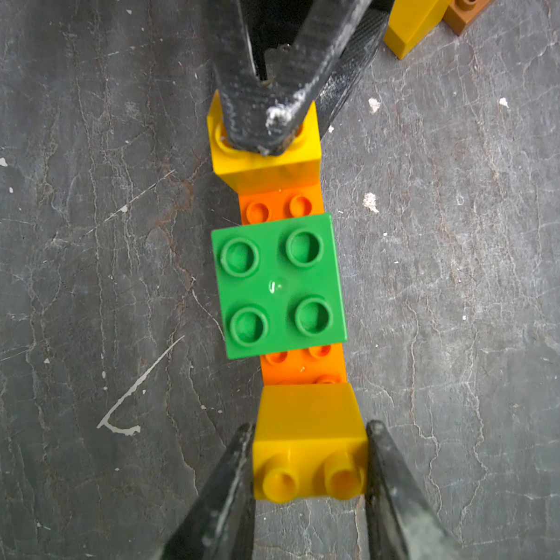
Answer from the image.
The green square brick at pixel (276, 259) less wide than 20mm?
Nope.
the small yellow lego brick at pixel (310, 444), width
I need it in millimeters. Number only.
30
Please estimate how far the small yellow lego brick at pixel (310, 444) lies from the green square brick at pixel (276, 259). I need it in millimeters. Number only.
47
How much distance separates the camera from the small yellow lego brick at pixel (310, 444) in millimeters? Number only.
81
